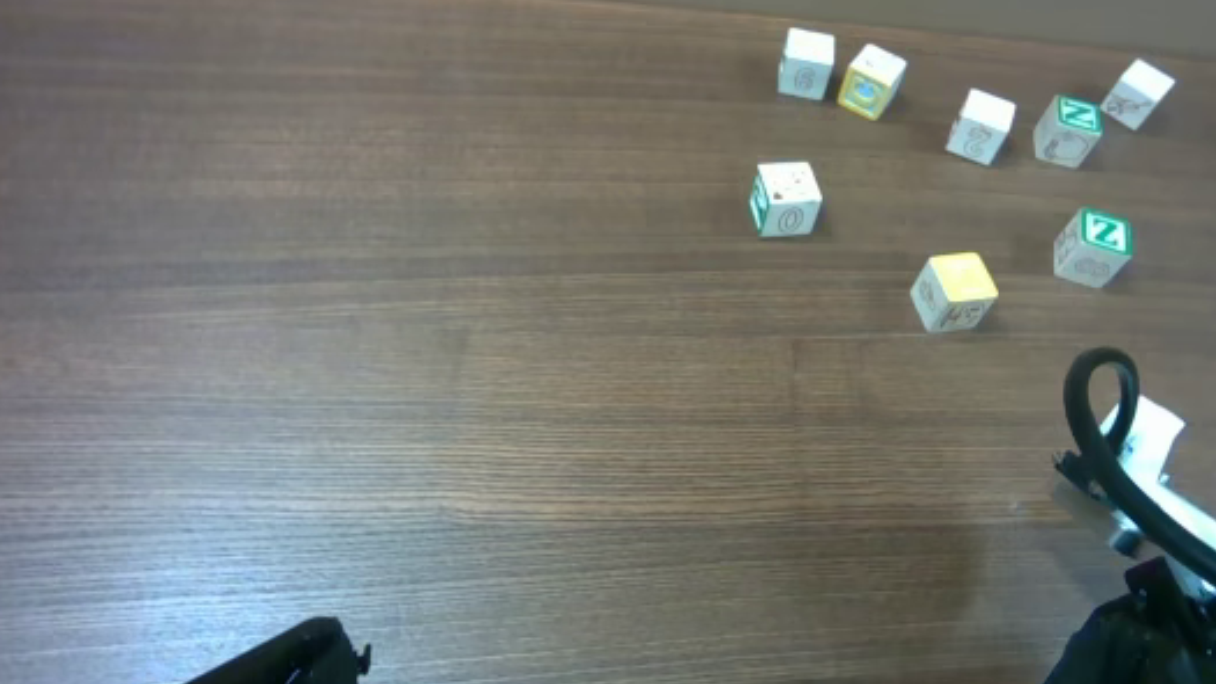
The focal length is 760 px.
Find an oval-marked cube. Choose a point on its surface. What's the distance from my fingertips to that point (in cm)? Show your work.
Where the fingertips would meet: at (715, 658), depth: about 9.5 cm
Oval-marked cube: at (1094, 242), depth: about 42.3 cm
Forward = object depth - fingertip depth = 42.3 - 9.5 = 32.8 cm
Right of the fingertips: about 21.1 cm
Down from the fingertips: about -11.8 cm
Total distance = sqrt(forward^2 + right^2 + down^2) = sqrt(32.8^2 + 21.1^2 + (-11.8)^2) = 40.7 cm
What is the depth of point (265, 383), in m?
0.341
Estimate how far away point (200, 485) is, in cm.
31.4
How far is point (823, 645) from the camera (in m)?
0.319
